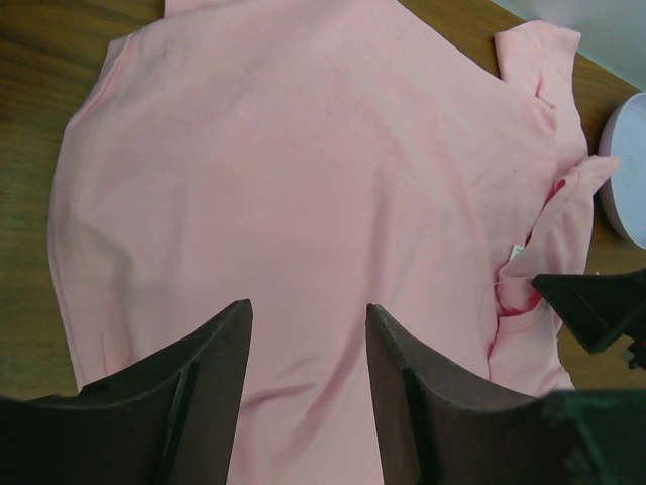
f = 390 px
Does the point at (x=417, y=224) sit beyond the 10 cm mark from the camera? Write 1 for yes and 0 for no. 1
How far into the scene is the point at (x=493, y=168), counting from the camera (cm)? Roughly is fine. 39 cm
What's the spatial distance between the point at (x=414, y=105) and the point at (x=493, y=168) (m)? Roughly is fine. 0.11 m
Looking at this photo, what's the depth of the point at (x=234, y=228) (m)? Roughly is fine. 0.27 m
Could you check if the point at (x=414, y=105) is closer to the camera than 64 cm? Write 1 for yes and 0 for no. 1
